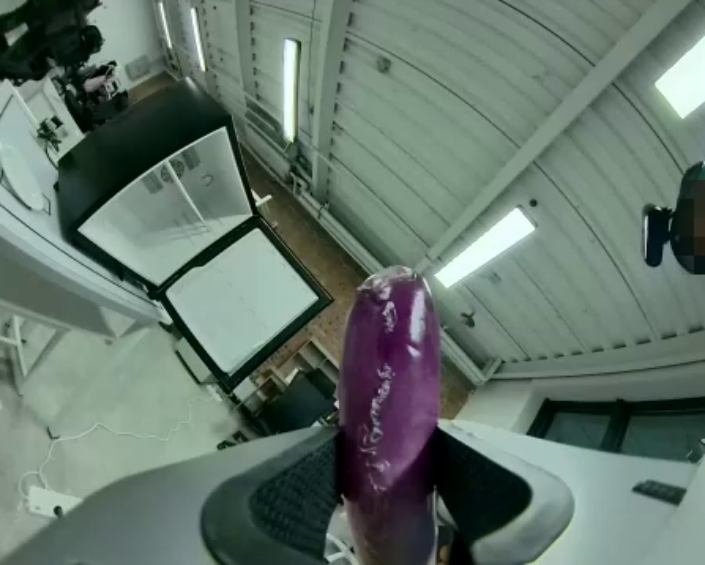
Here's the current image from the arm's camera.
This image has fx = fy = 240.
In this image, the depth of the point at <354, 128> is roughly 257 centimetres.
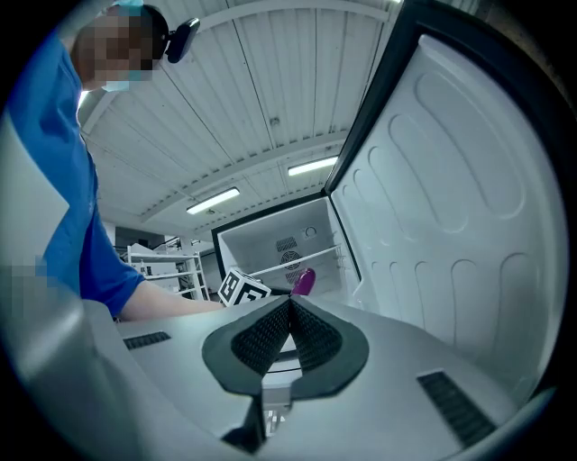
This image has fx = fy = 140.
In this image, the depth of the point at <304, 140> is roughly 218 centimetres.
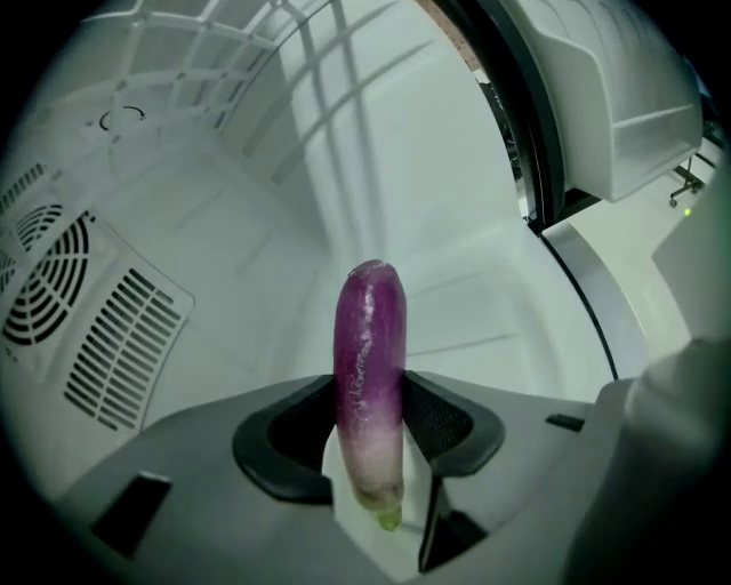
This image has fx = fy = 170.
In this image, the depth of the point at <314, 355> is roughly 15 centimetres.
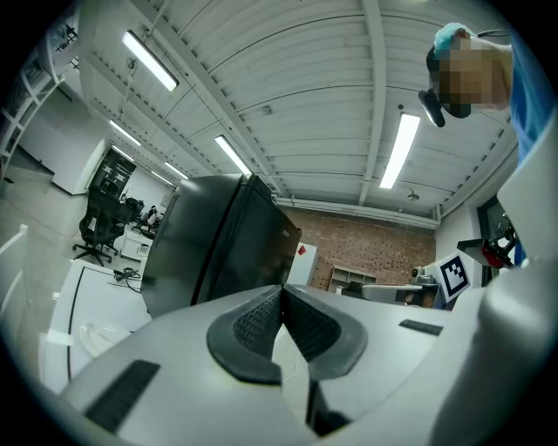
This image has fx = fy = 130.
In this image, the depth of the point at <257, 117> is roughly 171 centimetres.
